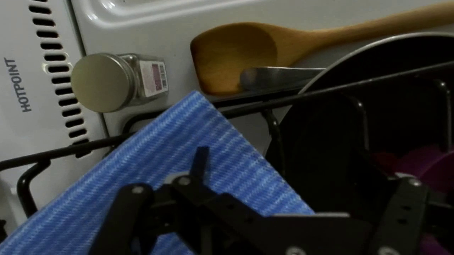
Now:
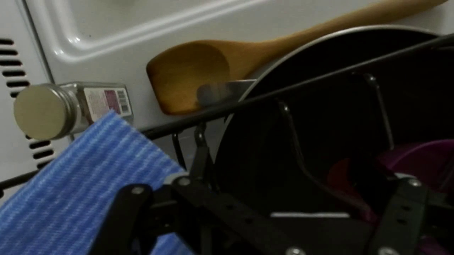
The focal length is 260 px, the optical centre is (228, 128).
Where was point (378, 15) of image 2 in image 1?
[428, 18]
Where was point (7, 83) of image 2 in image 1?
[41, 44]
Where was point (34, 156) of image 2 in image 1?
[67, 124]
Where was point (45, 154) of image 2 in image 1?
[76, 124]
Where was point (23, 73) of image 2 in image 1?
[56, 34]
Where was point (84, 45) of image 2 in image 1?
[119, 10]
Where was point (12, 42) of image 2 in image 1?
[46, 0]
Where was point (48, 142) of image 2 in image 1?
[79, 110]
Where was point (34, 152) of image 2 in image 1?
[66, 120]
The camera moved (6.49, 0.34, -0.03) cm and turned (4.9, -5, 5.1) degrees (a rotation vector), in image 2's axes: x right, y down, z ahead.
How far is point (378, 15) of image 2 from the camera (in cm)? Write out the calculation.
In image 1: (428, 18)
Lens distortion: small
With the camera's turn undone = (428, 18) rotated by (-4.9, 5, -5.1) degrees = (448, 18)
Shift in x = 448 - 378 = 70 px
Pixels from centre = 448 - 228 = 220 px
Depth = (focal length · move right - pixels from centre · move ahead) / shift = (260 · 6.49 - 220 · (-0.03)) / 70 = (1687.4 - (-6.6)) / 70 = 1694 / 70 = 24.2 cm
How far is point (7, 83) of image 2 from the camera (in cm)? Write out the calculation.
In image 1: (41, 44)
Lens distortion: small
With the camera's turn undone = (41, 44) rotated by (-4.9, 5, -5.1) degrees = (72, 86)
Shift in x = 72 - 7 = 65 px
Pixels from centre = 72 - 228 = -156 px
Depth = (focal length · move right - pixels from centre · move ahead) / shift = (260 · 6.49 - (-156) · (-0.03)) / 65 = (1687.4 - 4.68) / 65 = 1682.72 / 65 = 25.9 cm
